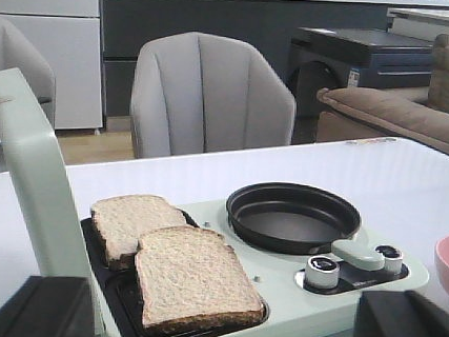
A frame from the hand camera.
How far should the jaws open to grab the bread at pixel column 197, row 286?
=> 10.3 cm
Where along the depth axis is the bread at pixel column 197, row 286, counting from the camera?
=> 47.8 cm
